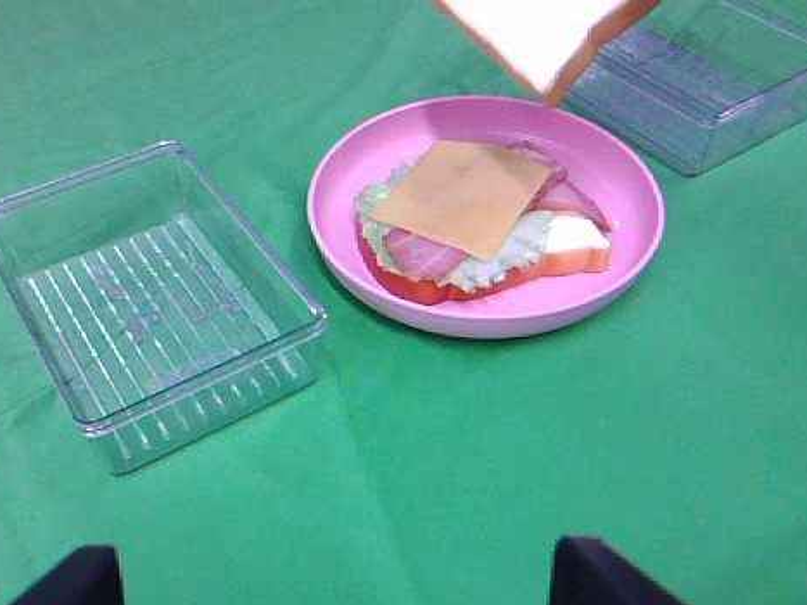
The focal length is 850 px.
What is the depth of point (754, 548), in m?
0.39
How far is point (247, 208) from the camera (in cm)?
56.8
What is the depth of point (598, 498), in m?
0.41
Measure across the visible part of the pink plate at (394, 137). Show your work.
True span ≈ 20.7 cm
Opposite edges: (310, 216), (664, 216)
Span in pixels = 664 - 310 = 354 px
